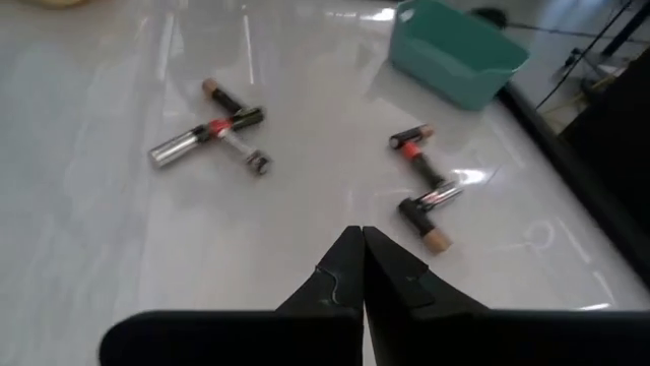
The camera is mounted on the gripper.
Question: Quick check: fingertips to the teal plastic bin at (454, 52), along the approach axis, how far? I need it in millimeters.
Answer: Still 378 mm.

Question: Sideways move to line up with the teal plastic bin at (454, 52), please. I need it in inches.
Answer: Around 6.2 in to the right.

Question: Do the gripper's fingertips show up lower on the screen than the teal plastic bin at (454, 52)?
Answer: Yes.

